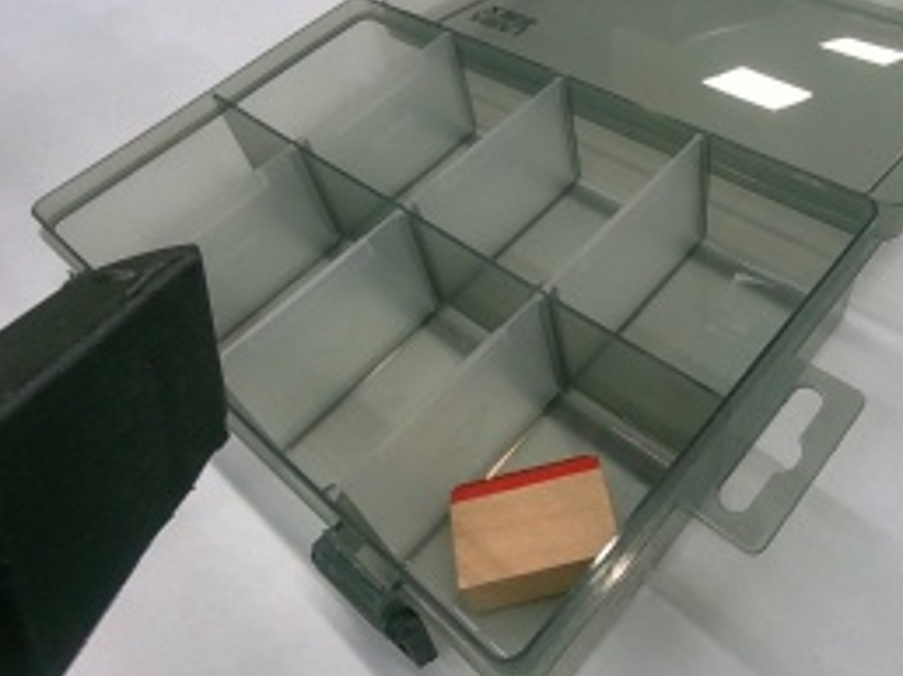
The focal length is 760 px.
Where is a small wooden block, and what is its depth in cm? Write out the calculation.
Pixel: (533, 534)
Edge pixels: (452, 552), (613, 516)
Size in the image = √((613 − 452)² + (552 − 516)²) = 165 px
Actual size ≈ 3.5 cm
Depth = focal length × actual size / size in the image = 760 × 3.5 / 165 = 16.1 cm
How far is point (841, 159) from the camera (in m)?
0.24
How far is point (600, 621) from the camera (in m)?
0.16
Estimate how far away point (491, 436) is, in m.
0.18
